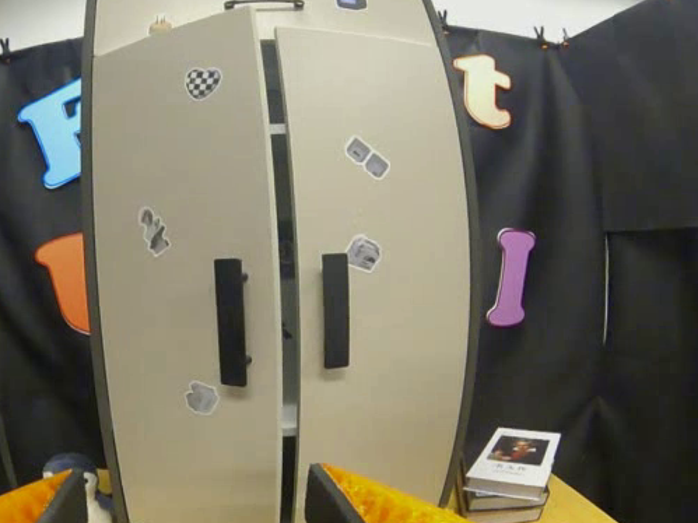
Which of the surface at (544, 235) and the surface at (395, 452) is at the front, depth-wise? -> The surface at (395, 452) is nearer.
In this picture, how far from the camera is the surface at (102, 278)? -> That's 47.6 cm.
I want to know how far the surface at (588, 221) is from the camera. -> 124.2 cm or so.
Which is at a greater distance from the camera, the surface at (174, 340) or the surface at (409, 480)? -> I think the surface at (409, 480).
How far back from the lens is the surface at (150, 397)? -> About 46.3 cm.
